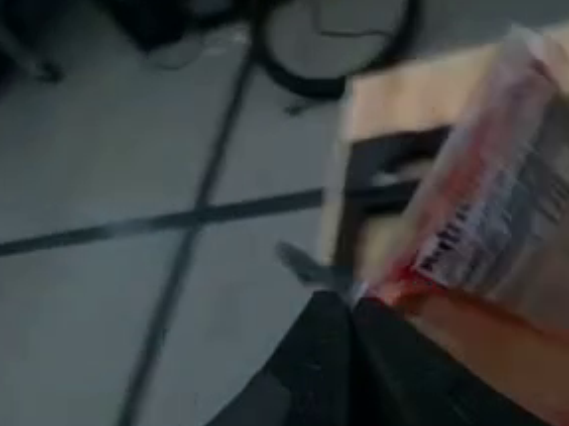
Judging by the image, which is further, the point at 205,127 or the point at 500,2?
the point at 205,127

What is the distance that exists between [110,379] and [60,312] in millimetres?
416

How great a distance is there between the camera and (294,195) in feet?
6.36

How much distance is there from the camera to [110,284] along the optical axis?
213.0 centimetres

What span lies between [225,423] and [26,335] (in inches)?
91.70

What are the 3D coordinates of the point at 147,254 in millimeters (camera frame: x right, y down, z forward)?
(-450, 138, 2126)

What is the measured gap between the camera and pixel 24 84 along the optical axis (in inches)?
136.23

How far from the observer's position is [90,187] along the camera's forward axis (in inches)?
99.88

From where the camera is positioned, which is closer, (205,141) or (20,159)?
(205,141)

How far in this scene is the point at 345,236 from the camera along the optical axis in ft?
1.78

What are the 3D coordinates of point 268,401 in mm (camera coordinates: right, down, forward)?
(-2, 20, 67)

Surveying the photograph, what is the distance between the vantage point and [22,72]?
11.698ft

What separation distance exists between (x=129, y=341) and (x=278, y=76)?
99.2cm

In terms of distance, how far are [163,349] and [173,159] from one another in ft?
2.60

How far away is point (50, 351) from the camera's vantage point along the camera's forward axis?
208.0 centimetres

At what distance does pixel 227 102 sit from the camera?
241.8cm

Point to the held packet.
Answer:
(528, 220)
